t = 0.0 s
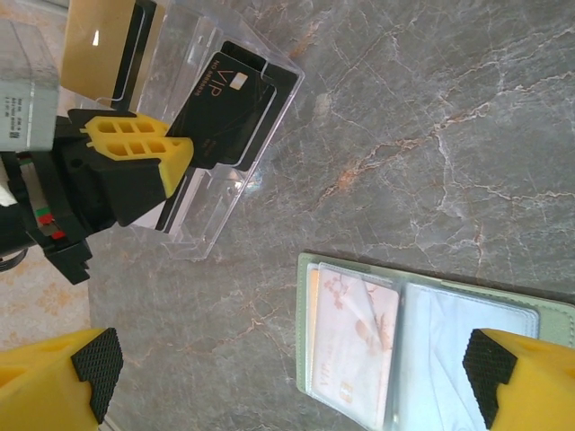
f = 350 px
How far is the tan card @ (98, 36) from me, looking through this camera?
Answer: Roughly 0.240 metres from the viewpoint.
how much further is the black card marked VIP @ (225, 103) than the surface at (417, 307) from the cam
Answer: 0.042 metres, approximately.
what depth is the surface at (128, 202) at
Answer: It's 0.213 metres away.
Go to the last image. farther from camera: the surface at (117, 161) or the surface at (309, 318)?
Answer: The farther one is the surface at (309, 318).
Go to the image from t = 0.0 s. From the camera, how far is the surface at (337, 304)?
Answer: 0.221 metres.
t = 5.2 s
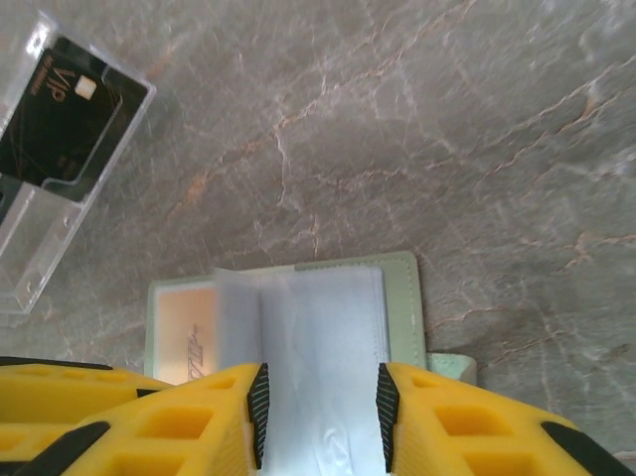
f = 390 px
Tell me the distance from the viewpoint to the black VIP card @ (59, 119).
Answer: The depth is 0.242 metres.
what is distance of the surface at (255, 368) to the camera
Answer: It's about 0.085 metres away.
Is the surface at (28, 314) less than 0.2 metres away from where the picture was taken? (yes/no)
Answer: No.
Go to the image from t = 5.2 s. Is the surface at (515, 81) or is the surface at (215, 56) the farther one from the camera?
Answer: I'd go with the surface at (215, 56).
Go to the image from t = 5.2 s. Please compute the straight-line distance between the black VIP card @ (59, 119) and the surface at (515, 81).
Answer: 0.258 metres
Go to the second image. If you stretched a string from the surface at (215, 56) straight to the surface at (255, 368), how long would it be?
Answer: 0.211 metres or so.
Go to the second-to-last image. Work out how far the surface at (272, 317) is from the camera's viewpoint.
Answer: I'd say 0.281 metres.
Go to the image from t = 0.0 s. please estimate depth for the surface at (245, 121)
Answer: The depth is 0.248 metres.
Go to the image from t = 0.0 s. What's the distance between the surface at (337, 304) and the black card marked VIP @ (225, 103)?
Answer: They're about 0.150 metres apart.
